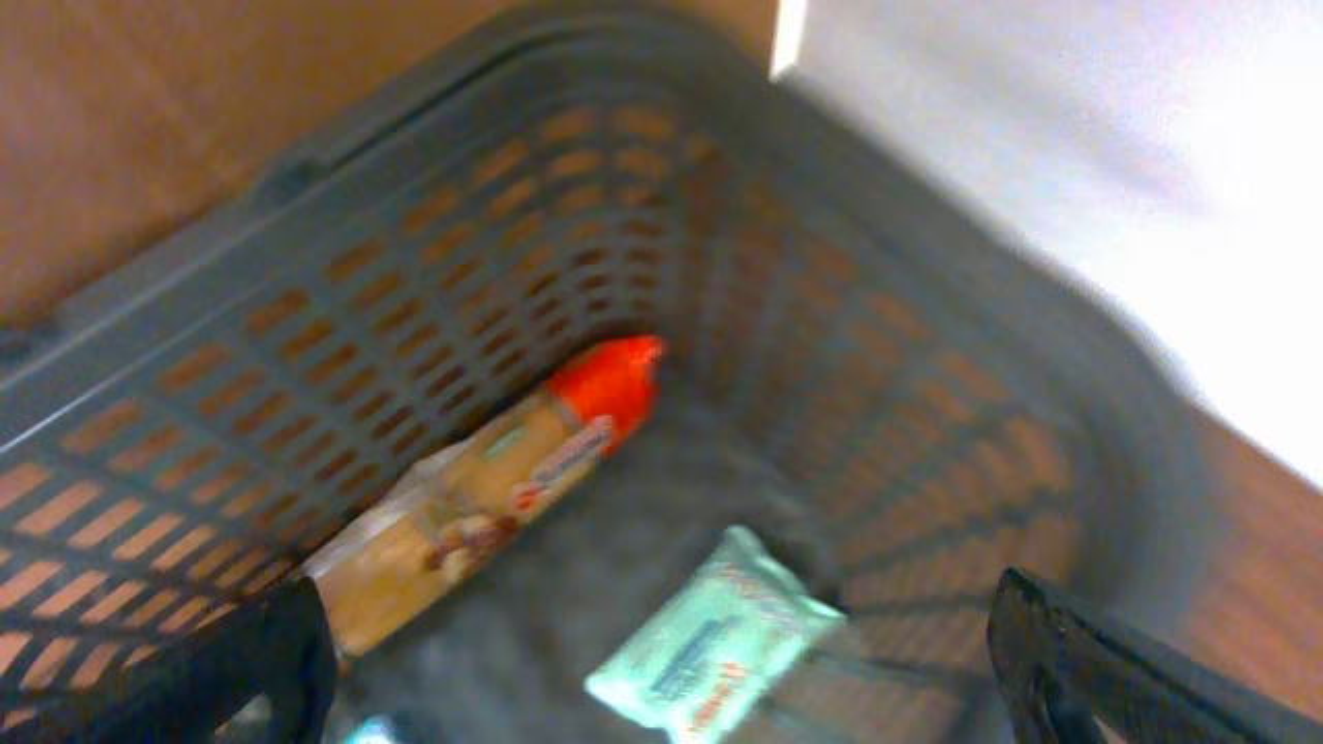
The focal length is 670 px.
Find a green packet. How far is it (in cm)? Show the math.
Location: (714, 649)
Opposite edges: (664, 605), (761, 695)
Apparent size = √((761 − 664)² + (695 − 605)²) = 132 px
Real size ≈ 7.2 cm
Distance from the camera = focal length × real size ÷ apparent size = 670 × 7.2 ÷ 132 = 36.5 cm
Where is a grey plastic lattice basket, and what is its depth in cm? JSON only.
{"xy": [581, 189], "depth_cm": 32.7}
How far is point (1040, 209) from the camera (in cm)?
49.8
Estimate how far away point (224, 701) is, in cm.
7.6
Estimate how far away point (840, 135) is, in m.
0.244
